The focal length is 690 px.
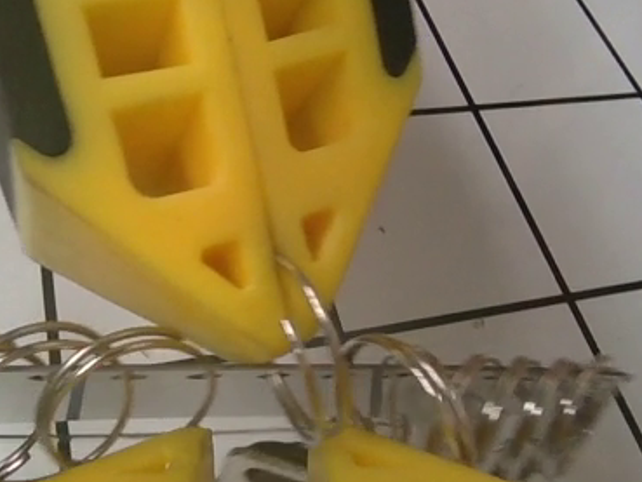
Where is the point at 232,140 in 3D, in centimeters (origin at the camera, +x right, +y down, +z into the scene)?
(-1.0, -1.1, 7.5)

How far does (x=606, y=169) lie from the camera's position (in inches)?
13.14

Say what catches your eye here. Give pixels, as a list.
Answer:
- flat metal strip (33, 385)

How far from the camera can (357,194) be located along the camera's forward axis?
85 millimetres

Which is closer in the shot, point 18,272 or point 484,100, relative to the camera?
point 18,272

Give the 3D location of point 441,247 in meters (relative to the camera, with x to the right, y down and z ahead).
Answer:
(0.048, 0.003, 0.287)

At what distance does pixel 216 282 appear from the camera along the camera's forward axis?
0.075m

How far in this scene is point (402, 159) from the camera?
1.003 feet

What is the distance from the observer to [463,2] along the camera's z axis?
1.223ft

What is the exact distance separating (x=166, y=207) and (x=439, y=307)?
0.212 meters

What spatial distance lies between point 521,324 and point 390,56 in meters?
0.213

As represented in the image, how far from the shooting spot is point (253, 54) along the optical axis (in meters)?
0.076

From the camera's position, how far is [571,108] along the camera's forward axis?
1.148 feet

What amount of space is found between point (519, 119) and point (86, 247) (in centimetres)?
29.4

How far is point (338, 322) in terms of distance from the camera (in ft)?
0.847

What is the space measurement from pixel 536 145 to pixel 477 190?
0.150 ft

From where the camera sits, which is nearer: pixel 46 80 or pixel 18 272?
pixel 46 80

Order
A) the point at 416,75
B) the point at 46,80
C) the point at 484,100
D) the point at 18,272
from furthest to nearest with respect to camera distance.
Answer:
the point at 484,100 > the point at 18,272 > the point at 416,75 > the point at 46,80
